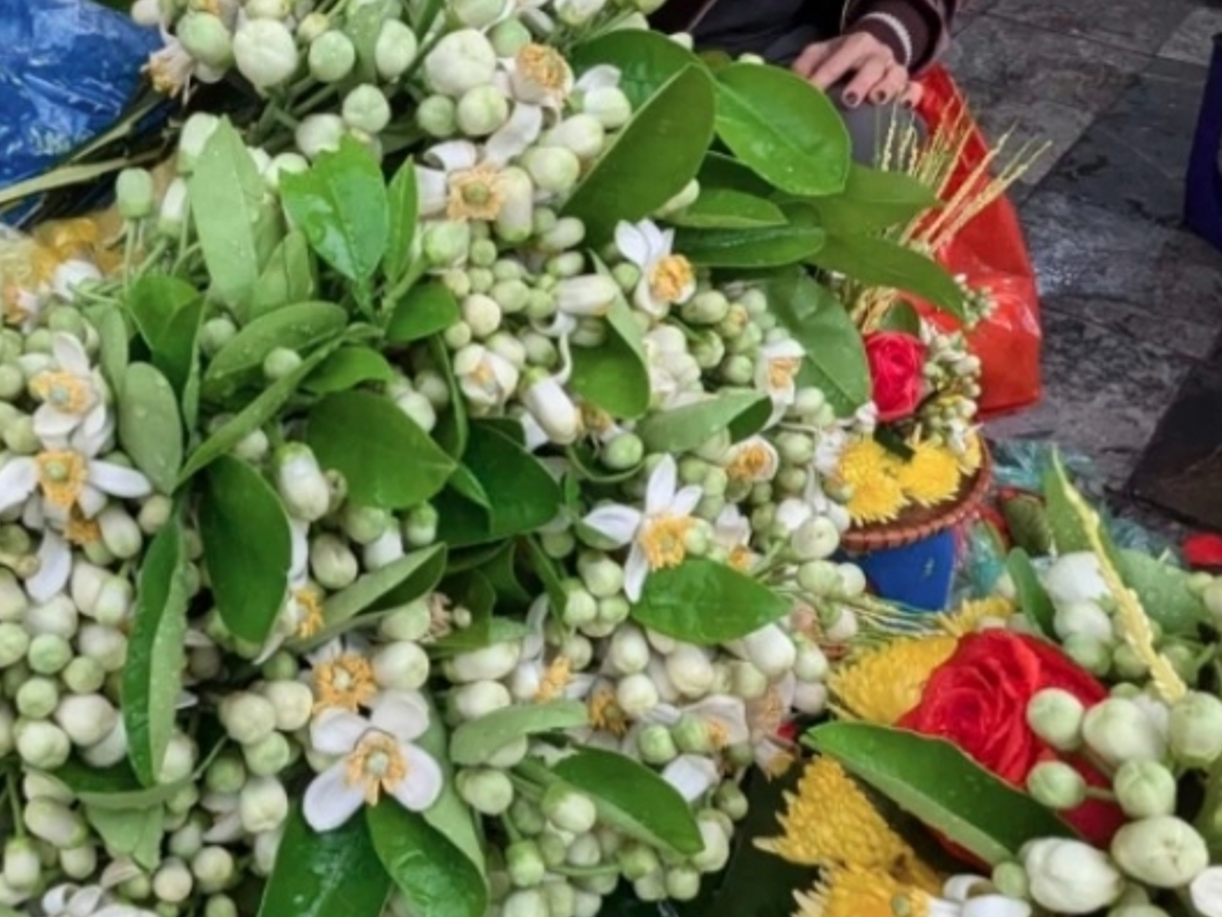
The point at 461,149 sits 488 mm from the camera.
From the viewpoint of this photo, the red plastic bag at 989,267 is 1155 mm away.
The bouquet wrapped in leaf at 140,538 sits 447 mm from the camera.
